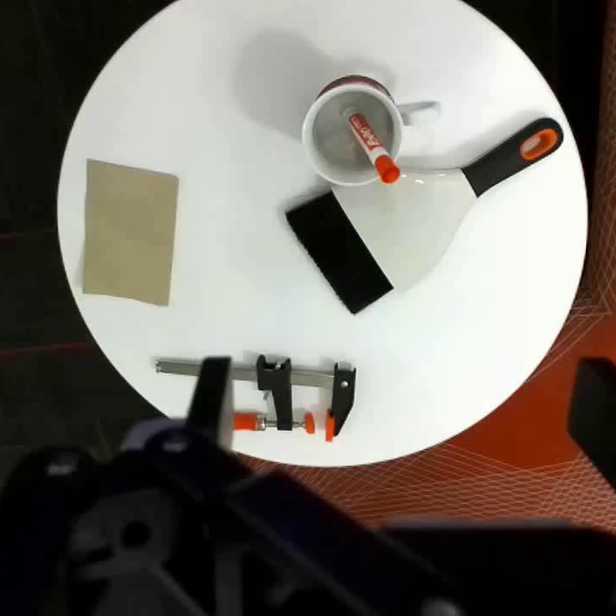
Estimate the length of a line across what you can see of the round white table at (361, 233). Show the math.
Actual span ≈ 59.8 cm
Edges: (58, 233), (586, 233)
Span in the image = 586 - 58 = 528 px
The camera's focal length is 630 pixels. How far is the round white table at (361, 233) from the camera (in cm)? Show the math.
Distance from the camera = focal length · actual span / span in the image = 630 · 59.8 / 528 = 71.4 cm
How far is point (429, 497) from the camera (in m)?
1.214
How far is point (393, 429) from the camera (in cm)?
82.8
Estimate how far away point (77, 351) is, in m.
1.587
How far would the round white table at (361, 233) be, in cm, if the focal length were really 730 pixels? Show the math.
Distance from the camera = focal length · actual span / span in the image = 730 · 59.8 / 528 = 82.7 cm
